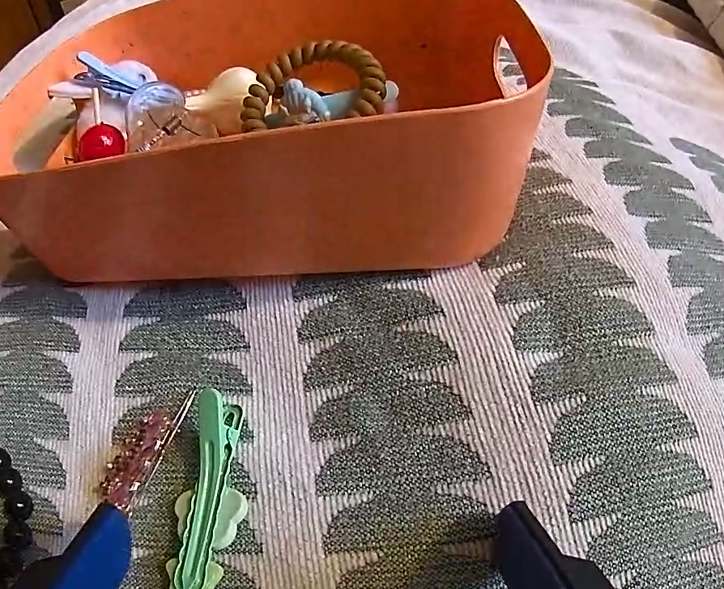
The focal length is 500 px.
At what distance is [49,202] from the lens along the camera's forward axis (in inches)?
5.01

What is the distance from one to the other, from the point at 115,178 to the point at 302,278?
73mm

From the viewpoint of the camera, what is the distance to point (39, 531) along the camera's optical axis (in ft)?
0.384

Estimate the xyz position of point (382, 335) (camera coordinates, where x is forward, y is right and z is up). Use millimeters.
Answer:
(153, 6, -12)

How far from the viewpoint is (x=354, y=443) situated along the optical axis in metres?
0.133

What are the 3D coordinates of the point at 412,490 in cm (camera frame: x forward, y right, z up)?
(12.2, 1.4, -5.0)

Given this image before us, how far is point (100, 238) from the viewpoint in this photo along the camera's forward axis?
14.5 centimetres

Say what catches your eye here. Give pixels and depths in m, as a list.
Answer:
- orange bin [255, 211]: 0.134 m
- pink beaded hair clip [138, 462]: 0.124 m
- green hair clip [206, 494]: 0.121 m
- bedspread [644, 381]: 0.129 m

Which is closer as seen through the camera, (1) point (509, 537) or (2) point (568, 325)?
(1) point (509, 537)

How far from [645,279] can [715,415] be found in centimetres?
5.0

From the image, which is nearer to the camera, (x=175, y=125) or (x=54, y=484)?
(x=54, y=484)

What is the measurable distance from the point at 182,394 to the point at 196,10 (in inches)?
7.46

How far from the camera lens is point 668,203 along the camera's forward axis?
0.173 m

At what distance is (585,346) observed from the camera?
0.139 meters

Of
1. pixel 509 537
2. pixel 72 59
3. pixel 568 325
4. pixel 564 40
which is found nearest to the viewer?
pixel 509 537

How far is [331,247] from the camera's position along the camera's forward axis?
0.151 m

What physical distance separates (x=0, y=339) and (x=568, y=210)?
21.9 centimetres

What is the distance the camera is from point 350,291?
165mm
